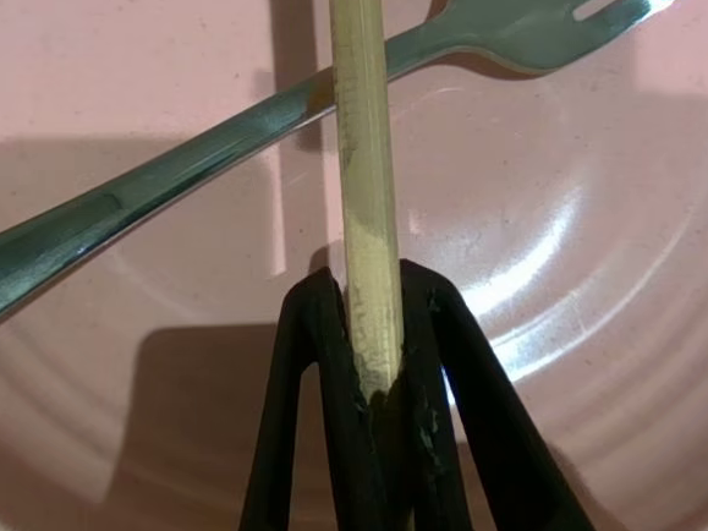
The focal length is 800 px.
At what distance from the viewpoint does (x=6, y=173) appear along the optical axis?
5.56 inches

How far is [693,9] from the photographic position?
0.15m

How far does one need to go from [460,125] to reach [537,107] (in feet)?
0.05

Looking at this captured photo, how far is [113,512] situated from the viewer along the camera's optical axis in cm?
12.2

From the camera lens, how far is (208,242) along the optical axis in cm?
14.3

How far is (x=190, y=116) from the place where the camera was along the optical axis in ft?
0.48

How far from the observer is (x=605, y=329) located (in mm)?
142

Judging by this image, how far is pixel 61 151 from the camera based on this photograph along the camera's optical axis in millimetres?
143

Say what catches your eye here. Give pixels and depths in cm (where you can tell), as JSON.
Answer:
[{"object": "pale wooden chopstick", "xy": [363, 120]}, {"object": "silver fork", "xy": [36, 231], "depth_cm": 12.3}, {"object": "pink plate", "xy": [36, 60], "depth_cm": 14.3}]

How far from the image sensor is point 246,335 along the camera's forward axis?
0.14 m

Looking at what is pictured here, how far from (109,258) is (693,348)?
10.3 cm

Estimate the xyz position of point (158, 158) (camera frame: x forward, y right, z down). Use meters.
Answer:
(0.133, -0.033, -0.018)

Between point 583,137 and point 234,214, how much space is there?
65mm

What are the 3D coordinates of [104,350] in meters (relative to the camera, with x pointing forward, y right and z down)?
(0.137, -0.044, 0.015)

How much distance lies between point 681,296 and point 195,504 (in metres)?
0.09
